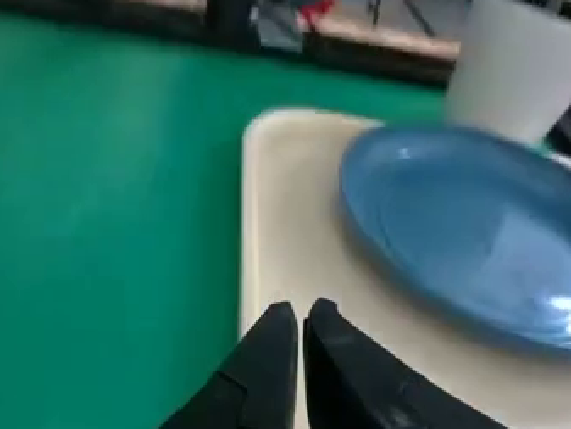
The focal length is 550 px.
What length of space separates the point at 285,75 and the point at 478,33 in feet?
0.653

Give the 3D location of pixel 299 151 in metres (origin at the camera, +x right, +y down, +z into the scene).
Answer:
(0.011, -0.053, 0.474)

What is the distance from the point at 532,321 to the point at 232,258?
0.658 feet

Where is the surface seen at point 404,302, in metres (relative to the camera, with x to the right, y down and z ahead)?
(0.077, 0.058, 0.359)

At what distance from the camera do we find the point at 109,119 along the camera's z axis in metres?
0.455

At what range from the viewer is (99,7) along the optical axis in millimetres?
593

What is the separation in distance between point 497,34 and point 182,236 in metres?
0.319

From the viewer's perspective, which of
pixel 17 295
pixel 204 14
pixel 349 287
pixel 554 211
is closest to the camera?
pixel 17 295

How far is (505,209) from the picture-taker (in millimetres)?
468

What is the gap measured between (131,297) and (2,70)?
0.293 meters

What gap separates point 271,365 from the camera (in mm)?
76

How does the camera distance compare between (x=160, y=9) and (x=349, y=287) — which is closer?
(x=349, y=287)

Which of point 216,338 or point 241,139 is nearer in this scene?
point 216,338

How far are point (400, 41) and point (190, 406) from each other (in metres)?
0.730

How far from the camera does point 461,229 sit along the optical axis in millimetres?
430

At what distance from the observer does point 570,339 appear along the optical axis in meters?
0.354

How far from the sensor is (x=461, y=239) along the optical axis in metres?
0.420

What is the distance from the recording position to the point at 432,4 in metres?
4.247

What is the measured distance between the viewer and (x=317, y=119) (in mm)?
495

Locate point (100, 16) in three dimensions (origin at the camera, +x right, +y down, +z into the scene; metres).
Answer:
(-0.198, -0.212, 0.588)

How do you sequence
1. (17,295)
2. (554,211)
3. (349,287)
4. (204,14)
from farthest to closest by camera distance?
(204,14) > (554,211) > (349,287) > (17,295)

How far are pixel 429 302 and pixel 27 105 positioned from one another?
0.348m

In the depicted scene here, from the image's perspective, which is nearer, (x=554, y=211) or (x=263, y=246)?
(x=263, y=246)
